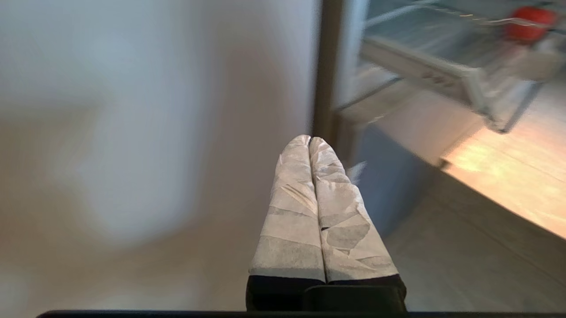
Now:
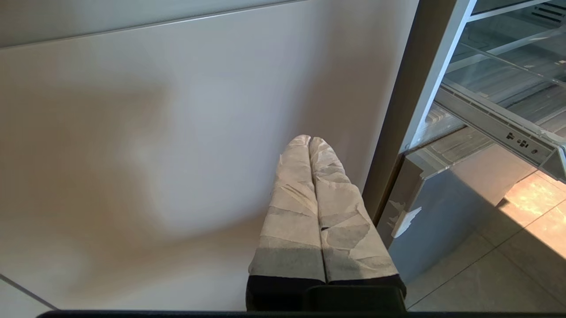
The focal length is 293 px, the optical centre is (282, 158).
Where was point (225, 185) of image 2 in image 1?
[153, 151]
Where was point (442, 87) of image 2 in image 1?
[364, 41]
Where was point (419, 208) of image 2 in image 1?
[363, 163]
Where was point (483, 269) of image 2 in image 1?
[437, 227]
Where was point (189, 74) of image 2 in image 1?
[77, 15]
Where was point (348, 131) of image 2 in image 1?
[277, 88]
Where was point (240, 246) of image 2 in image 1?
[187, 225]
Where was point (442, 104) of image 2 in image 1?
[366, 58]
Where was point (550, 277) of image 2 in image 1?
[492, 224]
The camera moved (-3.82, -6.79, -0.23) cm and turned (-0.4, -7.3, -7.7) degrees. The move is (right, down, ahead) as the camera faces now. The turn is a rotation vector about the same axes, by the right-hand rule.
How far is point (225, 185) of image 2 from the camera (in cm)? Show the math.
Same point in image 1: (153, 151)
Lens distortion: small
Corrected for the turn = (153, 151) rotated by (0.4, 7.3, 7.7) degrees = (197, 135)
Shift in y = 135 - 185 = -50 px
Pixels from centre = 135 - 158 = -23 px
Depth = (focal length · move down - pixels from centre · move ahead) / shift = (293 · (-6.79) - (-23) · (-0.23)) / (-50) = (-1989.47 - 5.29) / (-50) = -1994.76 / (-50) = 39.9 cm
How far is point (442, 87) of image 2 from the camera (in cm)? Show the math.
Same point in image 1: (364, 41)
Lens distortion: small
Corrected for the turn = (364, 41) rotated by (0.4, 7.3, 7.7) degrees = (422, 48)
Shift in y = 48 - 87 = -39 px
Pixels from centre = 48 - 158 = -110 px
Depth = (focal length · move down - pixels from centre · move ahead) / shift = (293 · (-6.79) - (-110) · (-0.23)) / (-39) = (-1989.47 - 25.3) / (-39) = -2014.77 / (-39) = 51.7 cm
